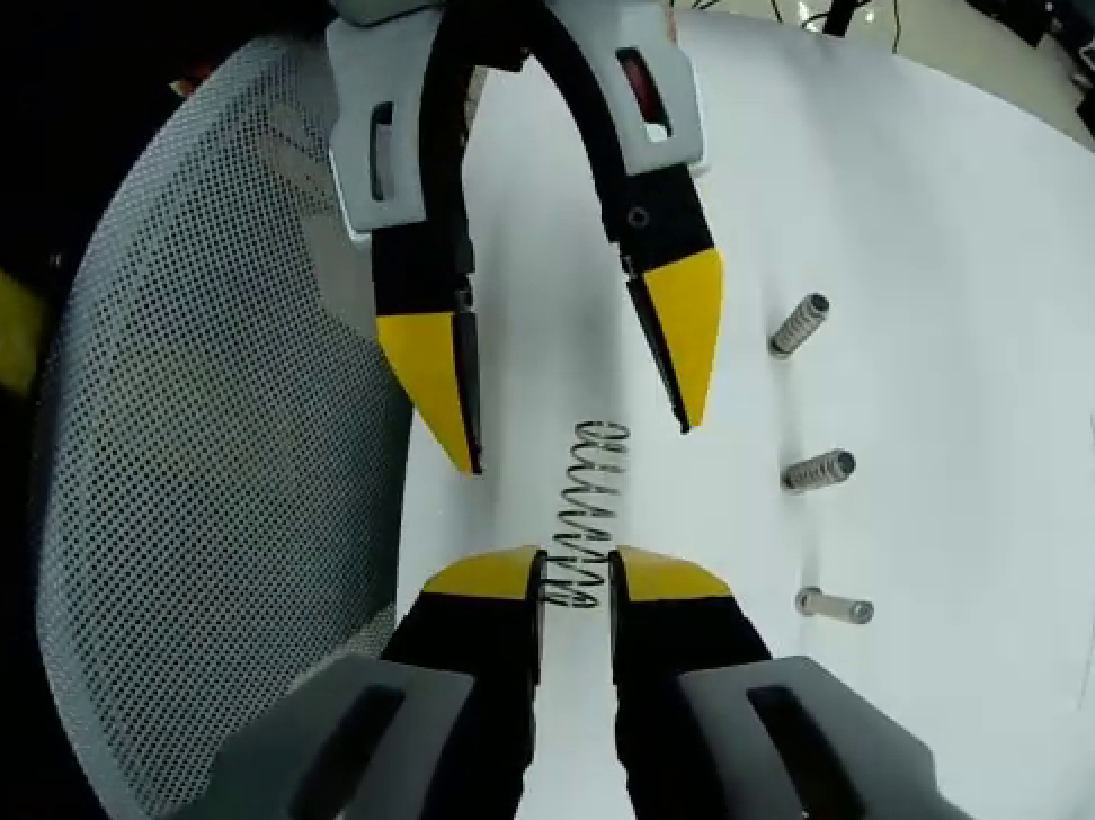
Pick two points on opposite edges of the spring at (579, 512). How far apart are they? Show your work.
Physical size: about 2.7 cm
Endpoints: (559, 509), (612, 518)
Apparent size = sqrt((612 - 559)^2 + (518 - 509)^2) = 54 px
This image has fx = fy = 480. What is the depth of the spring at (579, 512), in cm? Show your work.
Depth = focal length * physical size / apparent size = 480 * 2.7 / 54 = 24.0 cm
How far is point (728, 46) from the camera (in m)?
0.383
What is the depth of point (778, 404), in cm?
25.1
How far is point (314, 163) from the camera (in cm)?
22.7
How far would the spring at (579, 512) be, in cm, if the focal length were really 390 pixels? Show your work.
Depth = focal length * physical size / apparent size = 390 * 2.7 / 54 = 19.5 cm
